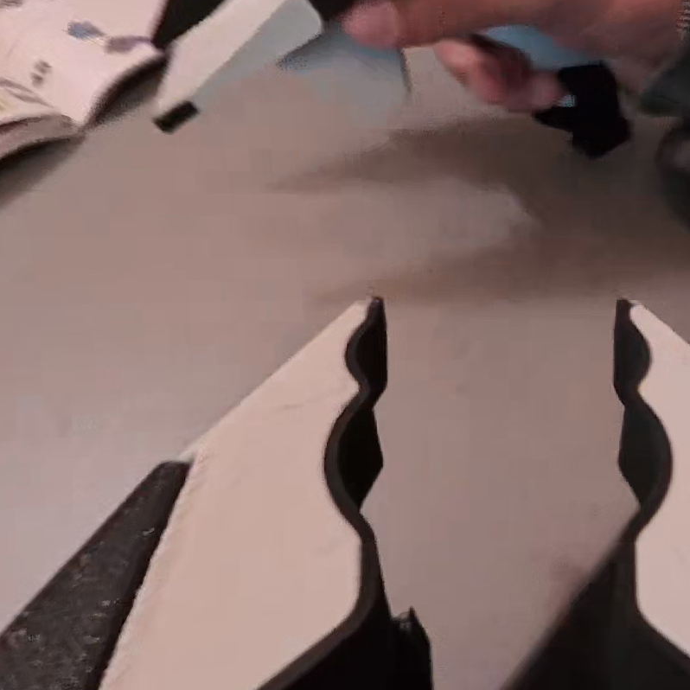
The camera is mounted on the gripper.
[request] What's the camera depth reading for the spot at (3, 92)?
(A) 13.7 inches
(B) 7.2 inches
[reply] A
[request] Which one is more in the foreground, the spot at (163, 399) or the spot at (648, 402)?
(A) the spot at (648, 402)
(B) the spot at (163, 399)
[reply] A
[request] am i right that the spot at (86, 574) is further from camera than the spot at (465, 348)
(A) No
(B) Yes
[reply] A
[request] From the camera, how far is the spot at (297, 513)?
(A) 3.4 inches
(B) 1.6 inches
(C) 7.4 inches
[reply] A
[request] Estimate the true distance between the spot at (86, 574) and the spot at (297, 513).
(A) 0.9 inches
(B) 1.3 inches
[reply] A
